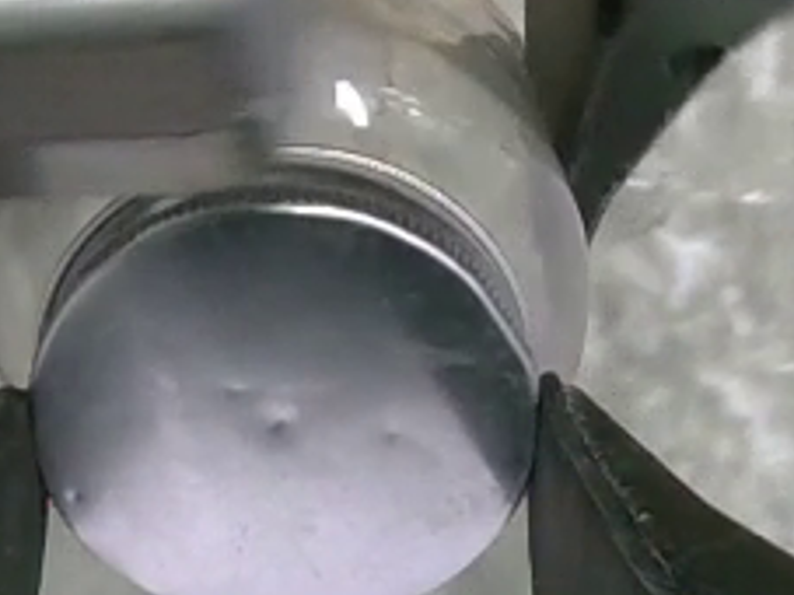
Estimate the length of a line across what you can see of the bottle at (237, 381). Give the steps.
Real size ≈ 7.0 cm
Opposite edges: (67, 522), (539, 133)
Size in the image = sqrt((539 - 67)^2 + (522 - 133)^2) = 612 px
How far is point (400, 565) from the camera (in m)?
0.147
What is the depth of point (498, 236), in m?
0.147
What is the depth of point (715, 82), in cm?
44.8
